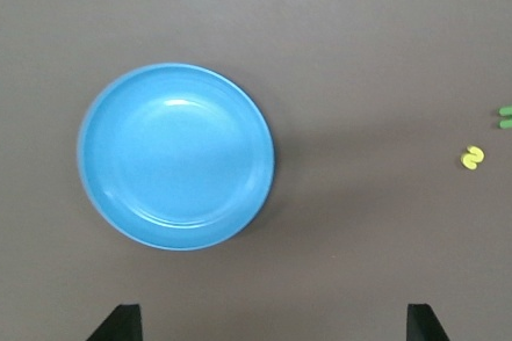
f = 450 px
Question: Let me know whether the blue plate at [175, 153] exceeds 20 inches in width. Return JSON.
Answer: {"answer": false}

